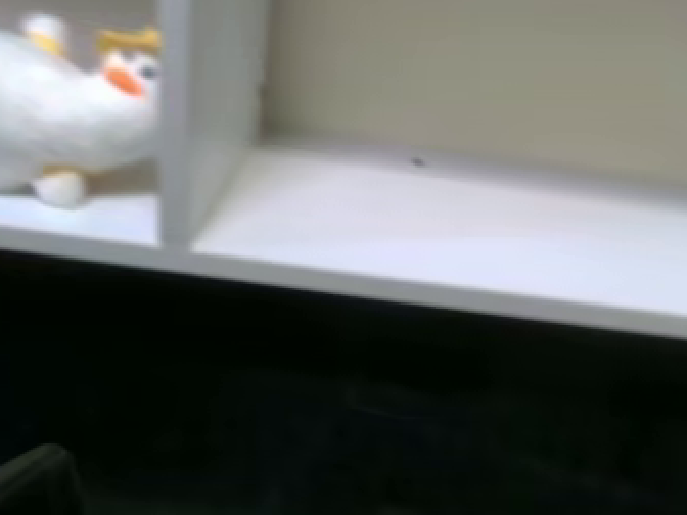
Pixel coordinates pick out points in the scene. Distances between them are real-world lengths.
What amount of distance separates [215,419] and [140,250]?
9.9 centimetres

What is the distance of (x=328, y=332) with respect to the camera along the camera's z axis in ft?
1.397

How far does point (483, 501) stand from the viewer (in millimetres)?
313

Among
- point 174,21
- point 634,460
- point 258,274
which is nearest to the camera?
point 174,21

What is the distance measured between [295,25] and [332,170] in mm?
107

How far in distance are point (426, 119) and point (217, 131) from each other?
185mm

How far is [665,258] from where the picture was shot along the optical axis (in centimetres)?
35.9

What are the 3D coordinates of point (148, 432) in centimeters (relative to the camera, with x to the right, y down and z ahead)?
(-9.5, 8.6, 33.9)

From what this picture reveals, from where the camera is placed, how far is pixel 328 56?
1.520 ft

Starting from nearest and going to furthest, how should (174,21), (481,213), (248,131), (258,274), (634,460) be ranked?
(174,21) → (258,274) → (634,460) → (481,213) → (248,131)

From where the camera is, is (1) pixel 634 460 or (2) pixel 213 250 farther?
(1) pixel 634 460

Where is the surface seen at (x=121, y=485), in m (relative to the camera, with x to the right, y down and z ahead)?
(-0.099, 0.103, 0.309)

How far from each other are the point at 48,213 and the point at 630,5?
0.375 meters

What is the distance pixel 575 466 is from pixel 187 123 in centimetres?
25.2

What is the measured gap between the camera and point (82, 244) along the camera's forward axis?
313 mm

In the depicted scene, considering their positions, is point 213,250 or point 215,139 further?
point 215,139

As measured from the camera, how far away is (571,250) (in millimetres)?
358

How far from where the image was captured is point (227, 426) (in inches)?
13.64

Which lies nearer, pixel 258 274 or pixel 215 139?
pixel 258 274

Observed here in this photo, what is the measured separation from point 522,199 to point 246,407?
0.211m

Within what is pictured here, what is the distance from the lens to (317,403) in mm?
366

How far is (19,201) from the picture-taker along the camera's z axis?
334 mm

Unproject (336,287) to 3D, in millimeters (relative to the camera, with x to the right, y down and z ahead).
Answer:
(-3, 14, 308)
